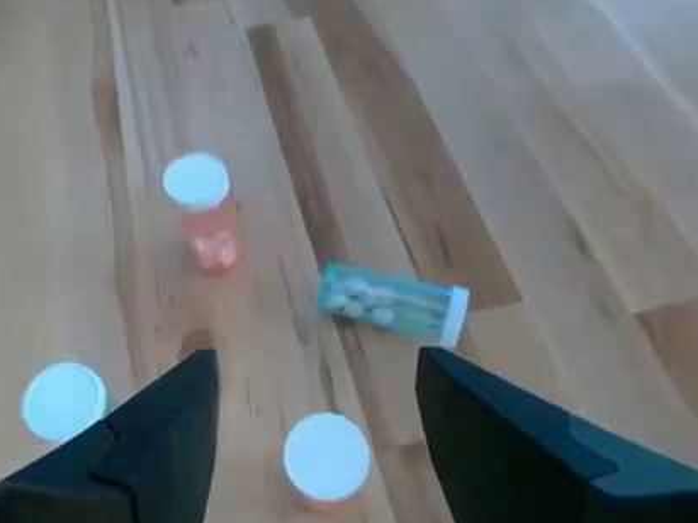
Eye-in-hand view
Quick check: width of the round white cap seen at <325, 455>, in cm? I'd put it at 2.6 centimeters.
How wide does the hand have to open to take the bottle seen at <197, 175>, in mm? Approximately 24 millimeters.
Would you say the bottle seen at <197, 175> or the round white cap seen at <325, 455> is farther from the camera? The bottle, I'd say.
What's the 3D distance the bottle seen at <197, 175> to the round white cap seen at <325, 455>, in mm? roughly 121 millimeters
